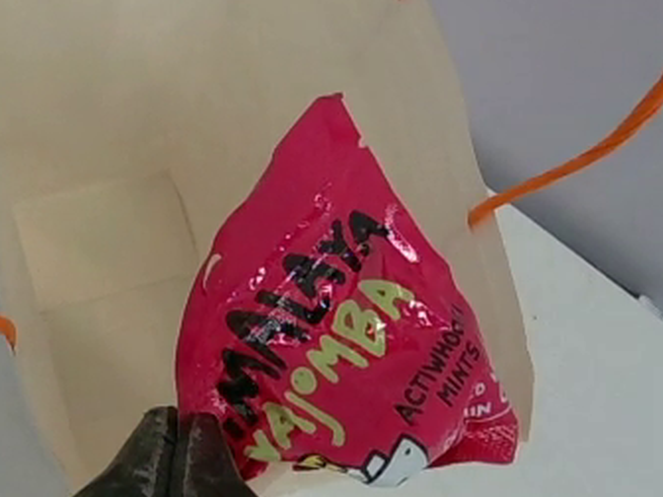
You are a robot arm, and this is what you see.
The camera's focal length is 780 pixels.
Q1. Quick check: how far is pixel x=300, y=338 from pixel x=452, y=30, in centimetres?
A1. Estimated: 38.5 centimetres.

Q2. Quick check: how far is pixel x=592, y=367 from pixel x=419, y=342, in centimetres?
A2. Estimated: 42.8 centimetres.

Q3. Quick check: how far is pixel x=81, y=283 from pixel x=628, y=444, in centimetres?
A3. Estimated: 37.0 centimetres.

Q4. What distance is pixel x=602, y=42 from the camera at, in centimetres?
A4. It's about 44.3 centimetres away.

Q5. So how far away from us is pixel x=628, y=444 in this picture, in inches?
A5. 20.9 inches.

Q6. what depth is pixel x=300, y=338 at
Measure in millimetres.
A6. It's roughly 142 millimetres from the lens.

